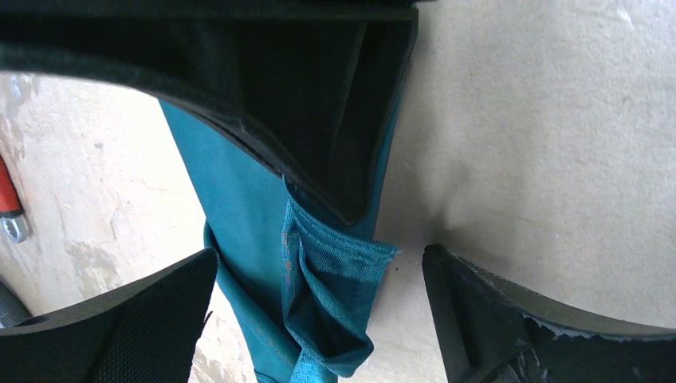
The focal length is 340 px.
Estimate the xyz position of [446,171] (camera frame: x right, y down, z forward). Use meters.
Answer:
(0.043, -0.009, 0.142)

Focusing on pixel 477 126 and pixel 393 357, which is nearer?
pixel 477 126

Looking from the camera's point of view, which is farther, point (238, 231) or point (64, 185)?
point (64, 185)

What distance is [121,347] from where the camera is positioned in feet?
0.272

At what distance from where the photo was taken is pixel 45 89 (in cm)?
26.1

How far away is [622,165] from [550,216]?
28 mm

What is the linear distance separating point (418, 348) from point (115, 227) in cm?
24.8

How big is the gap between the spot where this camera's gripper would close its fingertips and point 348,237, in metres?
0.030

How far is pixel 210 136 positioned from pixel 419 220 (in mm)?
118

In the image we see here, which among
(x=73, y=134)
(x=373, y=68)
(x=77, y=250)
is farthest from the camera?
(x=77, y=250)

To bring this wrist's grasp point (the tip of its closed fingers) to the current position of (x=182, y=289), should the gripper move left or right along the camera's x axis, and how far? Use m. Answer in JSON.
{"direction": "left", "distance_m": 0.046}

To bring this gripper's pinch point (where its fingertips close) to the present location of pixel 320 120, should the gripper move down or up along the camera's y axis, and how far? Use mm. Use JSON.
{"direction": "up", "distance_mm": 48}

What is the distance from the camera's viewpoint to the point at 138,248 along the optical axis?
0.266 m

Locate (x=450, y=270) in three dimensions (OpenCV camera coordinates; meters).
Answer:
(0.040, 0.028, 0.126)

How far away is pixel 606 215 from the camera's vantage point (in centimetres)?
12.1

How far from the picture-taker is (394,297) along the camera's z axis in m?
0.171

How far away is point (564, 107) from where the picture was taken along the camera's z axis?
117 mm

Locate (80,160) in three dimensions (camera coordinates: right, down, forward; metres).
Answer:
(-0.207, -0.027, 0.267)

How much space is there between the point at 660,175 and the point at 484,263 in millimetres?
66

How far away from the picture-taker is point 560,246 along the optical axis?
0.130 m

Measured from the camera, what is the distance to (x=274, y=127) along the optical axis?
0.094m

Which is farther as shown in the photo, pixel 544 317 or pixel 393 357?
pixel 393 357

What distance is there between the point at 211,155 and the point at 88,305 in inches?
4.56

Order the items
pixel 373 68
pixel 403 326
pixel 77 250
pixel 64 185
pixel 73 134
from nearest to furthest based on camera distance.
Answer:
pixel 373 68 < pixel 403 326 < pixel 73 134 < pixel 64 185 < pixel 77 250

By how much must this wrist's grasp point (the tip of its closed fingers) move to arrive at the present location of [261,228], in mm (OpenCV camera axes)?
(-37, -7, 38)

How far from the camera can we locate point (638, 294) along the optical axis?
0.405ft
